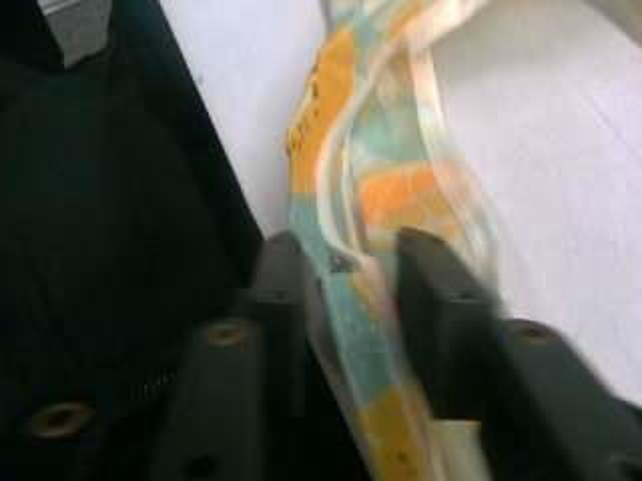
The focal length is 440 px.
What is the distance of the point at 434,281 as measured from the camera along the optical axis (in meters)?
0.079

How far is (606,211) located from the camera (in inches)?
4.93

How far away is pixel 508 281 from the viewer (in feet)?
0.397

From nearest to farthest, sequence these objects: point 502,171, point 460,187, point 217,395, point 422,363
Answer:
point 217,395 → point 422,363 → point 460,187 → point 502,171

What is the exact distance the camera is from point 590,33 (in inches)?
5.65

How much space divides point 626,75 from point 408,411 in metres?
0.129

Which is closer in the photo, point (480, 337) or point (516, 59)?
point (480, 337)

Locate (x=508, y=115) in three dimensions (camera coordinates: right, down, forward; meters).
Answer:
(0.058, -0.039, 0.137)

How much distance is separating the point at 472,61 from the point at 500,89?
0.014 m

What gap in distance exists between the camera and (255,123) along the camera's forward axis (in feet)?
0.470

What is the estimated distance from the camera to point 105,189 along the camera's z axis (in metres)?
0.158

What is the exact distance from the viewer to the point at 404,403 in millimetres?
83

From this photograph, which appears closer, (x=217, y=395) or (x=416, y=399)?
(x=217, y=395)

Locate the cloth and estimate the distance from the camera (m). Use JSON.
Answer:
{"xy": [390, 189], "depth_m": 0.108}

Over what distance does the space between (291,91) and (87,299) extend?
9.8cm

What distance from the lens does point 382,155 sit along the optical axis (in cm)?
11.5

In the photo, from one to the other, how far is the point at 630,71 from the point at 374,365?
0.421 ft

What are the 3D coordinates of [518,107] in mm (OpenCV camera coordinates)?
(62, -42, 137)
